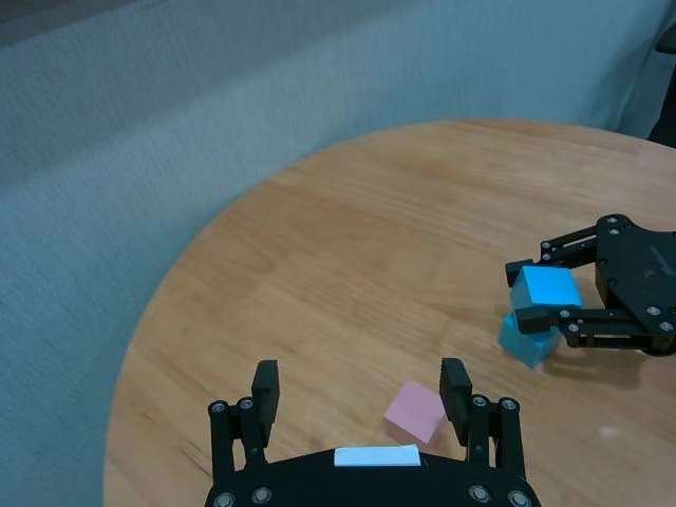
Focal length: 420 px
Going straight from the pink block at pixel (414,413) to the spot at pixel (120,474) covers 20.6 centimetres.
In this image, the depth of the pink block at pixel (414,413) is roughly 25.1 centimetres.
Of the two, the spot at pixel (311,156) and the spot at pixel (167,72), the one nearest the camera is the spot at pixel (167,72).
From the lens, the spot at pixel (443,50) is about 58.6 centimetres away.
The spot at pixel (565,27) is at a depth of 77.0 centimetres.
The spot at pixel (339,59) is at a depth of 48.2 centimetres.
Comparing the spot at pixel (365,121) and the spot at pixel (120,474), the smaller distance from the camera belongs to the spot at pixel (120,474).
